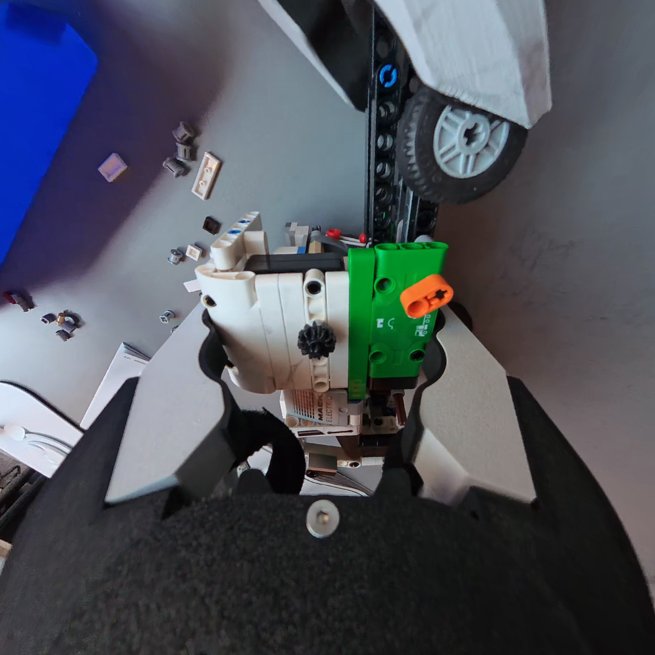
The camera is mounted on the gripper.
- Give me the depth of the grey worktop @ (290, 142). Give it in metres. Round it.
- about 0.14 m
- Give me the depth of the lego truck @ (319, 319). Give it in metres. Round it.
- about 0.10 m
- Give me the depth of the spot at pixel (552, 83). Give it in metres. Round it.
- about 0.12 m
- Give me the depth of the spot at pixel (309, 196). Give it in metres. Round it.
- about 0.16 m
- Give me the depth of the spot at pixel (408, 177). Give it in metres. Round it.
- about 0.07 m
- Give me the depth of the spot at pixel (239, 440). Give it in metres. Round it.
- about 0.07 m
